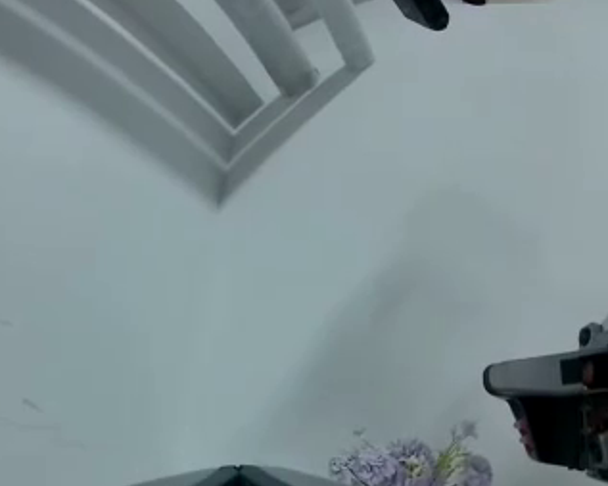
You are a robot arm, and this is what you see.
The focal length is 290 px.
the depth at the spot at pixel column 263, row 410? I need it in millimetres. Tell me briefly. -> Depth: 546 mm.
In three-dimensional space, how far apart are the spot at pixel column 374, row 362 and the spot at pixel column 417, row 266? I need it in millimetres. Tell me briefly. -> It's about 206 mm.
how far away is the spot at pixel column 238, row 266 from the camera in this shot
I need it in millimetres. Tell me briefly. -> Roughly 775 mm.
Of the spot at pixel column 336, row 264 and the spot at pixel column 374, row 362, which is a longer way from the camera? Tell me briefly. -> The spot at pixel column 336, row 264, by depth.
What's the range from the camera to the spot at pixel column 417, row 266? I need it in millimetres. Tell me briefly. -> Around 579 mm.
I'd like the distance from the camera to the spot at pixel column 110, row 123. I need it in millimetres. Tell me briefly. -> 615 mm or so.
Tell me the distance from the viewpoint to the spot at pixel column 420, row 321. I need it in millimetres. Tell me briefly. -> Estimated at 523 mm.
